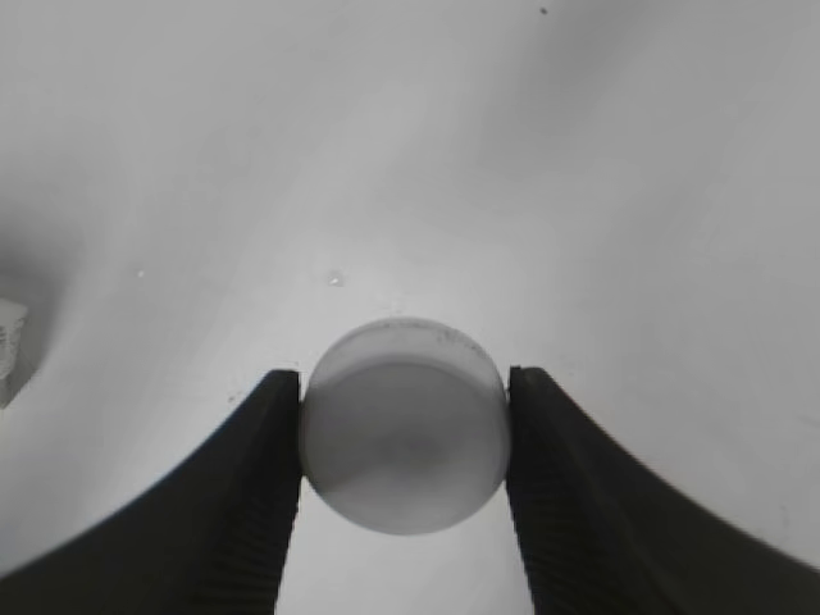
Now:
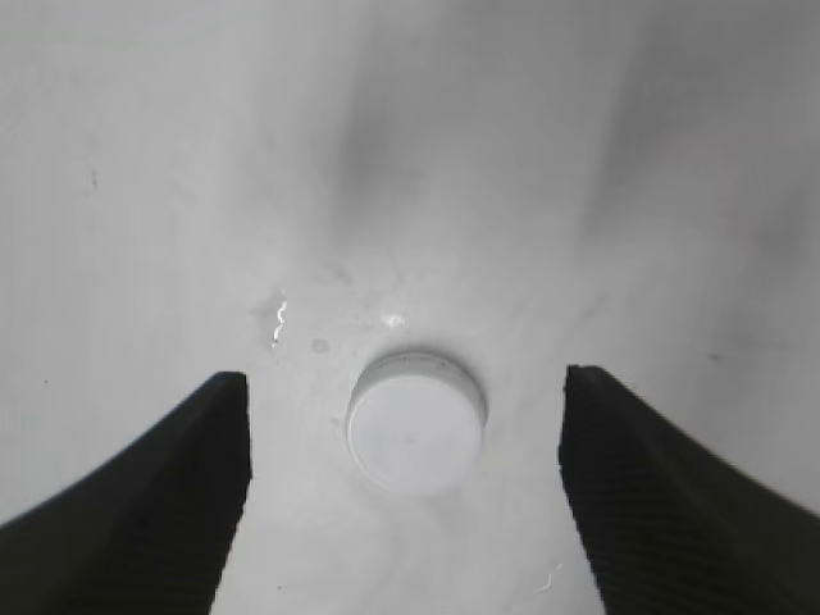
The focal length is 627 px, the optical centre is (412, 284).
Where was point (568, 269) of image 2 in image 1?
[644, 444]
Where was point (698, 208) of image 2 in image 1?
[720, 434]
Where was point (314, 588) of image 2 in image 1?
[413, 598]
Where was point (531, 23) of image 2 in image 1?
[668, 320]
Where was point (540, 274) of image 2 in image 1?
[629, 442]
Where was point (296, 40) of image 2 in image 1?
[550, 286]
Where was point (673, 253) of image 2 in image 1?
[701, 453]
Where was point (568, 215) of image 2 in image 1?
[654, 416]
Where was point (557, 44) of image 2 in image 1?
[678, 334]
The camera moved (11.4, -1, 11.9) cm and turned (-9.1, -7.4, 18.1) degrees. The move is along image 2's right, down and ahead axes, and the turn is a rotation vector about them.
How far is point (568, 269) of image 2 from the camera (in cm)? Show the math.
Match in image 1: (644, 444)
Lens distortion: small
With the camera's turn undone = (644, 444) rotated by (9.1, 7.4, -18.1) degrees = (760, 254)
Disparity in x = 760 - 568 = 192 px
Pixels from centre = 760 - 412 = 348 px
Depth = (focal length * move right - pixels from centre * move ahead) / disparity = (627 * 11.4 - 348 * 11.9) / 192 = (7147.8 - 4141.2) / 192 = 3006.6 / 192 = 15.7 cm
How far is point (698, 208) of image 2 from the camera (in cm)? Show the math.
Match in image 1: (720, 434)
Lens distortion: small
With the camera's turn undone = (720, 434) rotated by (9.1, 7.4, -18.1) degrees = (840, 219)
Disparity in x = 840 - 698 = 142 px
Pixels from centre = 840 - 412 = 428 px
Depth = (focal length * move right - pixels from centre * move ahead) / disparity = (627 * 11.4 - 428 * 11.9) / 142 = (7147.8 - 5093.2) / 142 = 2054.6 / 142 = 14.5 cm
